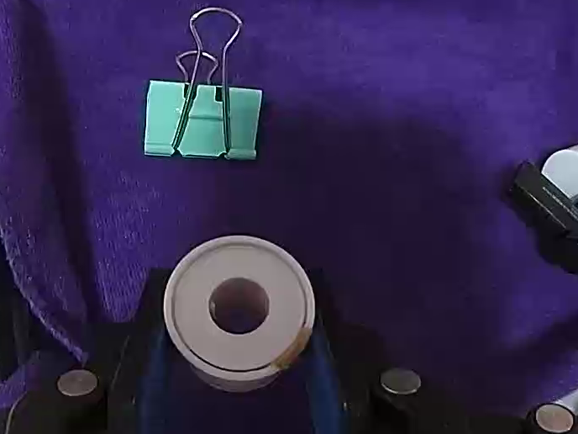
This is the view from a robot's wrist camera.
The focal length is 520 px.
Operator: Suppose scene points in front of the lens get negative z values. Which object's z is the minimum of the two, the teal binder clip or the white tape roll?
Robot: The teal binder clip
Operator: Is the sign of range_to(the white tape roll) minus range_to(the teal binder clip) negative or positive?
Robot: Negative
